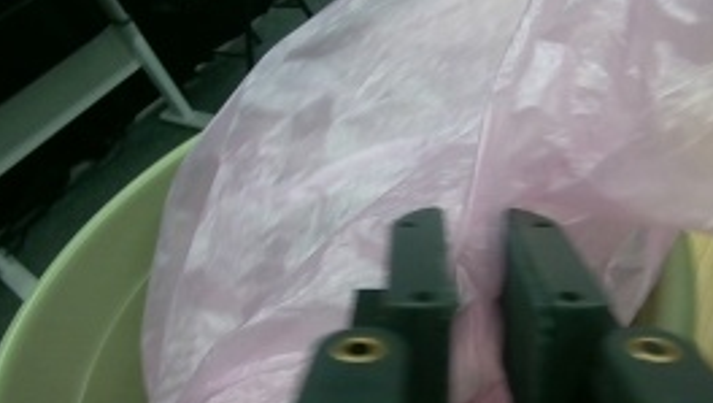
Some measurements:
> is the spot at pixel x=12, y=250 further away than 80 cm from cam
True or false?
True
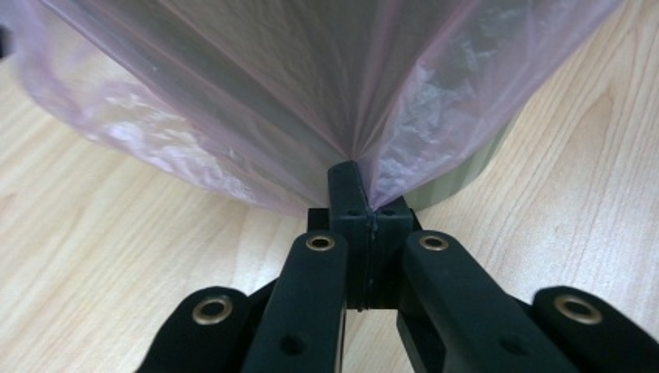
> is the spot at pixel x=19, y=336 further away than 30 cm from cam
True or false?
False
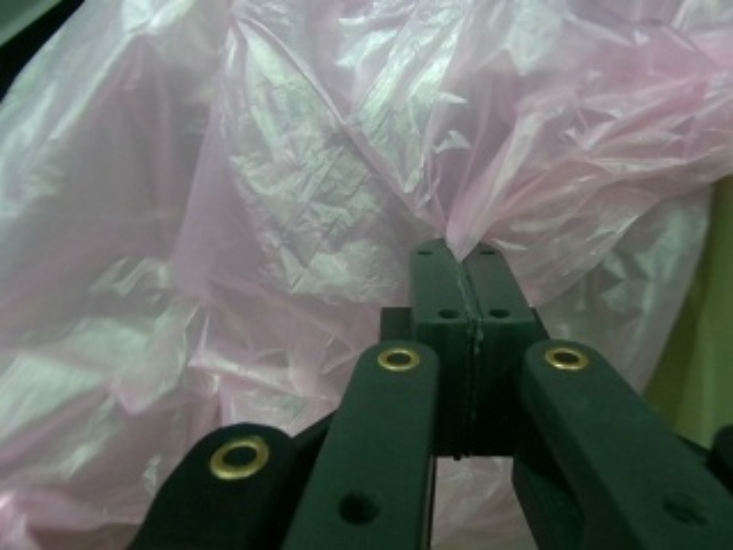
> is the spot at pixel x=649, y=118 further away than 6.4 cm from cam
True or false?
True
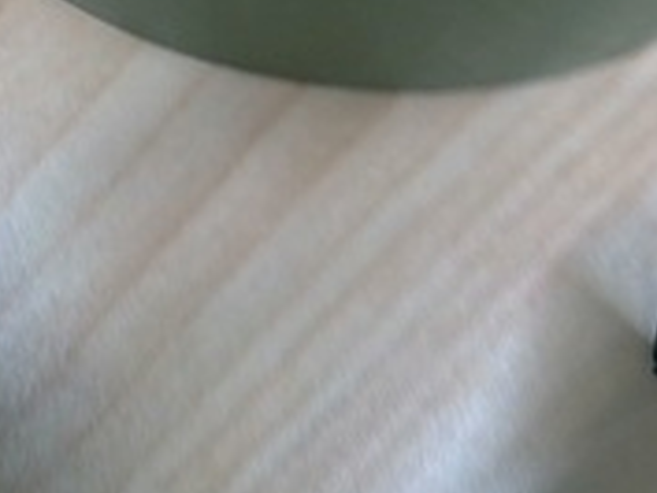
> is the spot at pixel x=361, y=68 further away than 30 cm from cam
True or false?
False
